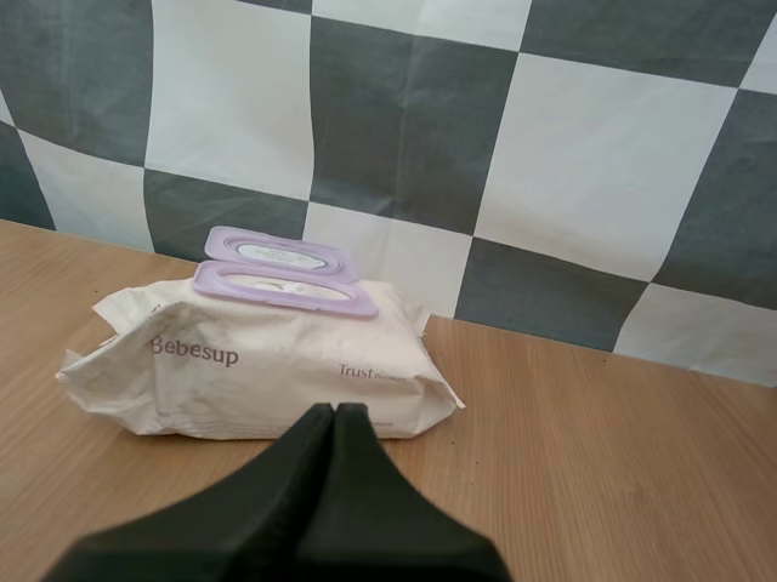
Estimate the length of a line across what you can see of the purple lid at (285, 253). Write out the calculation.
Real size ≈ 10.8 cm
Edges: (207, 240), (353, 266)
Size in the image = sqrt((353 - 207)^2 + (266 - 240)^2) = 148 px
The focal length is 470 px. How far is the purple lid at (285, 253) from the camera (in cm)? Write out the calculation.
Distance from the camera = focal length * real size / size in the image = 470 * 10.8 / 148 = 34.3 cm
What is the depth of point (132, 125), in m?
0.431
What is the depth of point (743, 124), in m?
0.337
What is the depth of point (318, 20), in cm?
35.3
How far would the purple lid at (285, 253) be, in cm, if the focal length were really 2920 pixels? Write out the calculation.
Distance from the camera = focal length * real size / size in the image = 2920 * 10.8 / 148 = 213.1 cm
